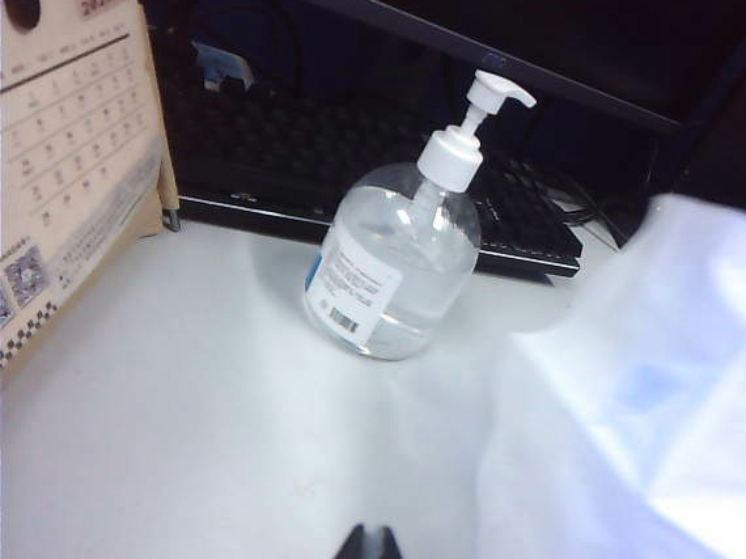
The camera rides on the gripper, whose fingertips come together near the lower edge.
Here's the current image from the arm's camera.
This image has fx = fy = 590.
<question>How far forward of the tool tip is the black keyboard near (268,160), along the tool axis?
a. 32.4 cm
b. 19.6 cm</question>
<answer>a.</answer>
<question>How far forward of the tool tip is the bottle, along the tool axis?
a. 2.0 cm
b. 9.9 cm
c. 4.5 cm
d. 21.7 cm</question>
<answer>d.</answer>
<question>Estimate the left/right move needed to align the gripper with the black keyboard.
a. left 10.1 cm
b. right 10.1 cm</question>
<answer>a.</answer>
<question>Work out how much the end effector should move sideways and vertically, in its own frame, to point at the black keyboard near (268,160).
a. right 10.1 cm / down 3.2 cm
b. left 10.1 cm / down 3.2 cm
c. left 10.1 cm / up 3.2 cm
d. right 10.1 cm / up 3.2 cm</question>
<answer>b.</answer>
